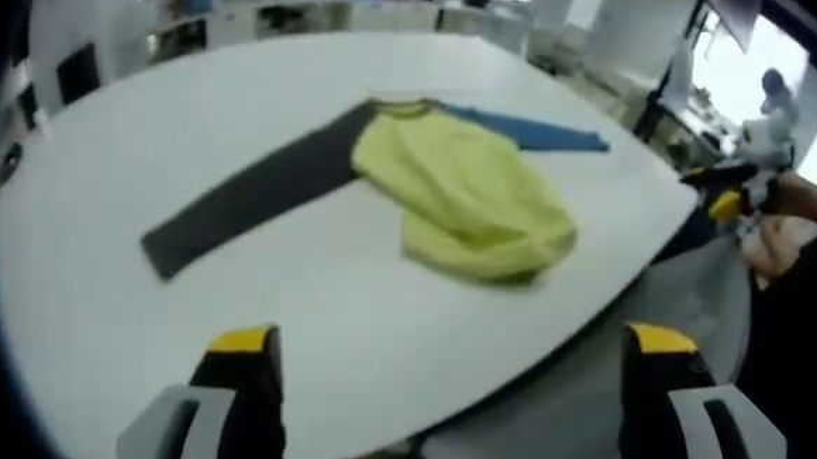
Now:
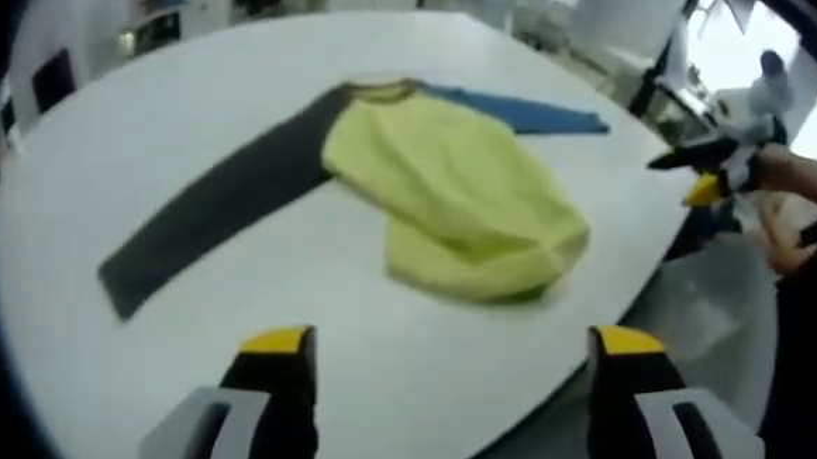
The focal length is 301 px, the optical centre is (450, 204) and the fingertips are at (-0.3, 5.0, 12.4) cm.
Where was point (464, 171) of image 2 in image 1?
[472, 178]
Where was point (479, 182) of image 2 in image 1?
[485, 188]
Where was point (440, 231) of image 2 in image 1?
[449, 224]
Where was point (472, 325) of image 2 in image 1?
[471, 301]
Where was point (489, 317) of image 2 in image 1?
[487, 294]
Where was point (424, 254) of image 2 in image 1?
[435, 241]
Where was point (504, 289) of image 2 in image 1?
[502, 270]
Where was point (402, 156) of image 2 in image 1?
[419, 164]
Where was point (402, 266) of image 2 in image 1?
[416, 250]
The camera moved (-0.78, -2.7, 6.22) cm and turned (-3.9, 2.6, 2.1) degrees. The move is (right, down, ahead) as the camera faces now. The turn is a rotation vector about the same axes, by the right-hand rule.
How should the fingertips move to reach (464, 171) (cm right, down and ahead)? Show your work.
In image 1: (472, 178)
Lens distortion: small
With the camera's turn undone = (472, 178) rotated by (3.9, -2.6, -2.1) degrees = (457, 157)
Disparity in y = 157 - 171 = -14 px
Pixels from centre = 157 - 204 = -47 px
Depth = (focal length * move down - pixels from centre * move ahead) / disparity = (301 * (-2.7) - (-47) * 6.22) / (-14) = (-812.7 - (-292.34)) / (-14) = -520.36 / (-14) = 37.2 cm
Right of the camera = (x - centre x) * depth / focal length = (464 - 450) * 37.2 / 301 = 1.7 cm
Down from the camera = (y - centre y) * depth / focal length = (171 - 204) * 37.2 / 301 = -4.1 cm
Offset = (right, down, depth) - fingertips = (1.7, -4.1, 37.2) - (-0.3, 5.0, 12.4) = (2.0, -9.1, 24.8) cm
Between the fingers? no
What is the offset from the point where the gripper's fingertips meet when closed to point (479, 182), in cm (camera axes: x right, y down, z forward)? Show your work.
In image 1: (485, 188)
Lens distortion: too large to triangulate
Depth by eye: about 36.6 cm
Right of the camera = (x - centre x) * depth / focal length = (479 - 450) * 36.6 / 301 = 3.5 cm
Down from the camera = (y - centre y) * depth / focal length = (182 - 204) * 36.6 / 301 = -2.7 cm
Offset = (right, down, depth) - fingertips = (3.5, -2.7, 36.6) - (-0.3, 5.0, 12.4) = (3.8, -7.7, 24.2) cm
Between the fingers? no
